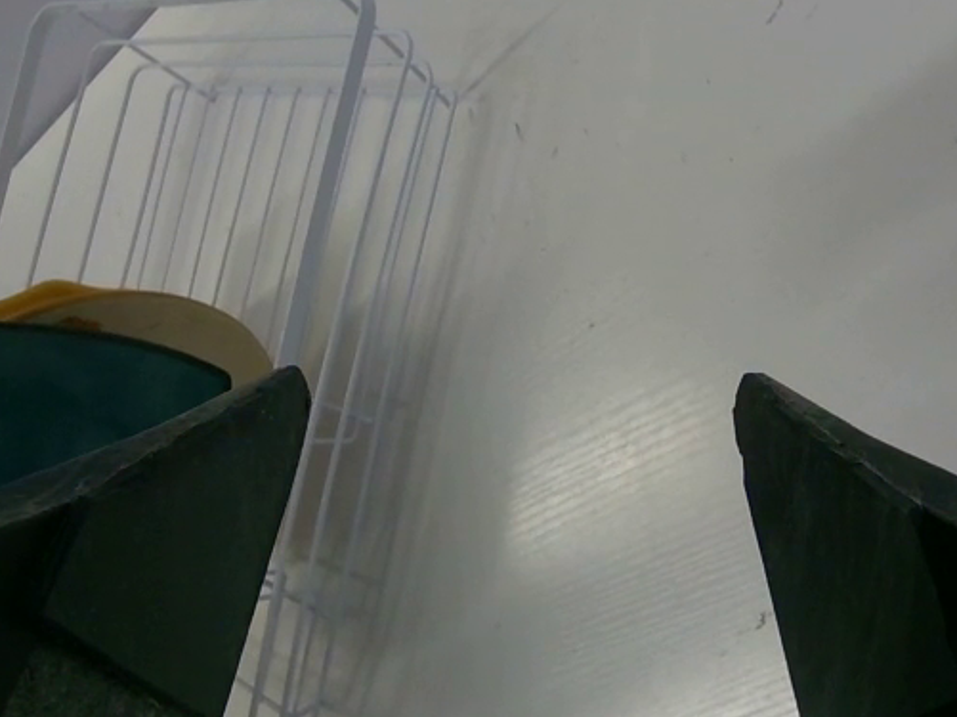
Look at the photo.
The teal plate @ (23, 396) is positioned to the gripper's left.
